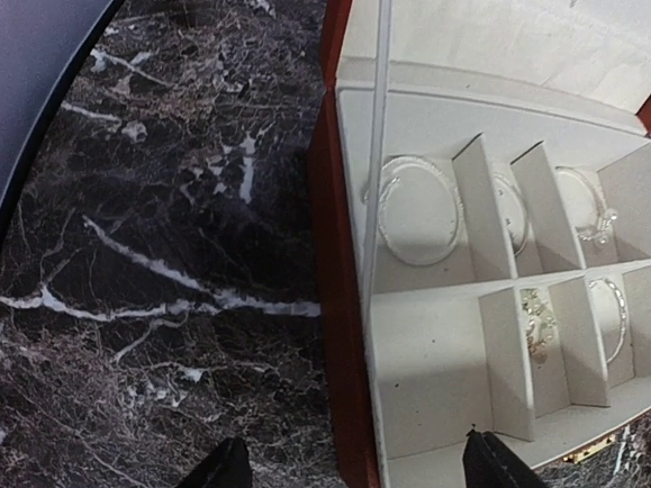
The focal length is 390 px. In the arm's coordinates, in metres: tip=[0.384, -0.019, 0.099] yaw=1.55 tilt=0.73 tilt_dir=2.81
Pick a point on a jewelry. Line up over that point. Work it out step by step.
Jewelry: at (598, 234)
Going straight down, the gripper lands at: (310, 412)
Offset right in the picture ≈ 0.197 m
Offset up in the picture ≈ 0.099 m
Picture right, in the arm's axes = (cos(yaw), sin(yaw)) = (cos(1.55), sin(1.55)) = (0.021, 1.000)
Picture up, in the arm's axes = (-sin(yaw), cos(yaw)) = (-1.000, 0.021)
Move = offset right × picture right + offset up × picture up = 0.197 × (0.021, 1.000) + 0.099 × (-1.000, 0.021) = (-0.095, 0.199) m
Goal = tip + move = (0.384, -0.019) + (-0.095, 0.199) = (0.289, 0.180) m
Distance to move = √((-0.095)² + 0.199²) = 0.221 m
Lined up before moving (within 0.02 m)? 0.221 ≥ 0.02, so no
